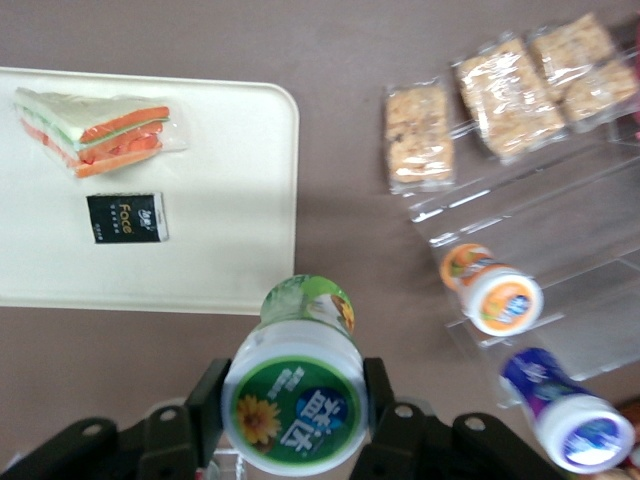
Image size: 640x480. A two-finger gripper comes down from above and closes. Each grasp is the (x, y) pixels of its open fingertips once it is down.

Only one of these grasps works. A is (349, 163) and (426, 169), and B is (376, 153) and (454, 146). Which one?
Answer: B

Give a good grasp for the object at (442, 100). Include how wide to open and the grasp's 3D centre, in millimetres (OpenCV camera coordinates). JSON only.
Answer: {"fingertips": [[375, 138], [455, 137]], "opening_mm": 84, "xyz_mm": [95, -107, 400]}

